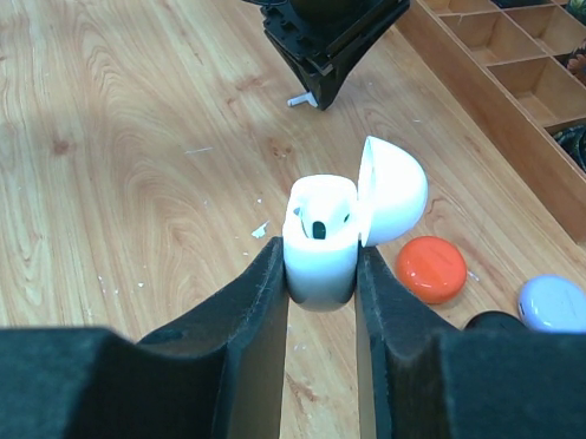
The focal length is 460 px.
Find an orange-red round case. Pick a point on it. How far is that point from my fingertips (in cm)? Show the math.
Where the fingertips would meet: pixel (323, 251), depth ≈ 14.9 cm
Orange-red round case: pixel (430, 268), depth ≈ 31.2 cm
Forward = object depth − fingertip depth = 31.2 − 14.9 = 16.3 cm
Right of the fingertips ≈ 6.5 cm
Down from the fingertips ≈ 3.3 cm
Distance = √(forward² + right² + down²) = √(16.3² + 6.5² + 3.3²) = 17.9 cm
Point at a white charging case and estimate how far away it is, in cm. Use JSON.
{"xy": [323, 247], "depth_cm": 11.6}
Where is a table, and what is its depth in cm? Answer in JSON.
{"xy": [110, 148], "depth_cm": 36.3}
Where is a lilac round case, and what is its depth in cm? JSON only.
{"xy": [554, 305], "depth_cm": 30.9}
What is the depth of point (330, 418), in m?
0.263
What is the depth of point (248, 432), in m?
0.080
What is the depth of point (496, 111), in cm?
41.7
